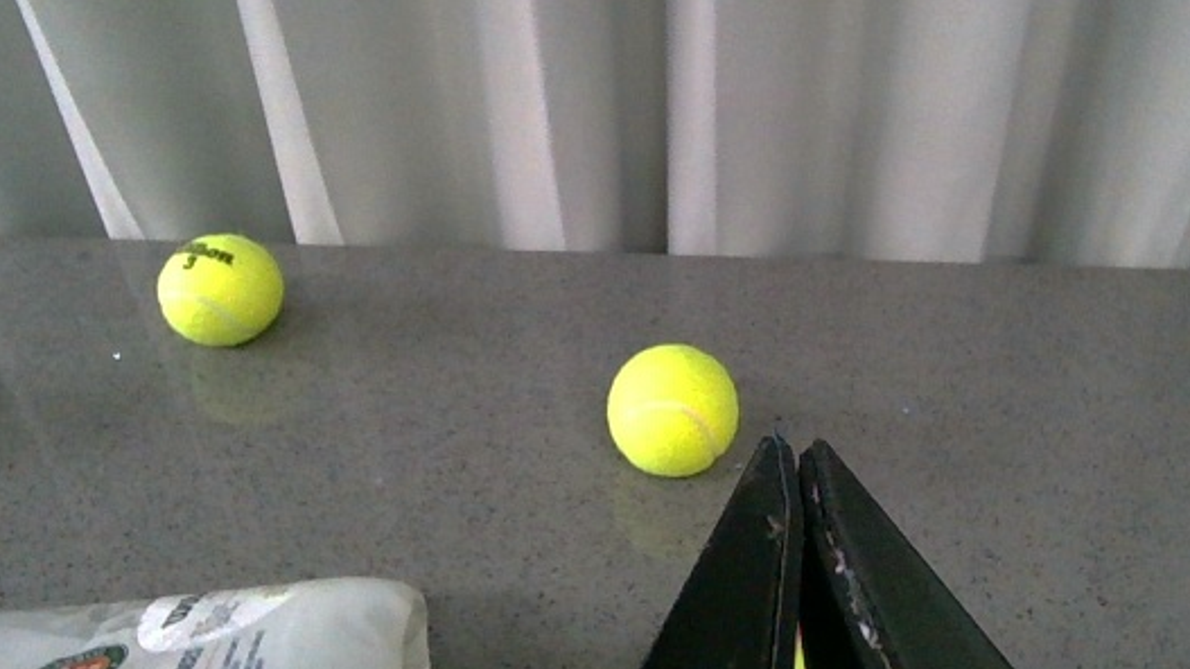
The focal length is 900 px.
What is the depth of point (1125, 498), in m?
0.472
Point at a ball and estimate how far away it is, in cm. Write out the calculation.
Pixel: (671, 396)
Opposite edges: (672, 344), (672, 475)
Size in pixels = 475 − 344 = 131 px
Real size ≈ 6.7 cm
Distance = focal length × real size / size in pixels = 900 × 6.7 / 131 = 46.0 cm
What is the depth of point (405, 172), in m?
0.685
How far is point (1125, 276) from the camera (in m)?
0.671
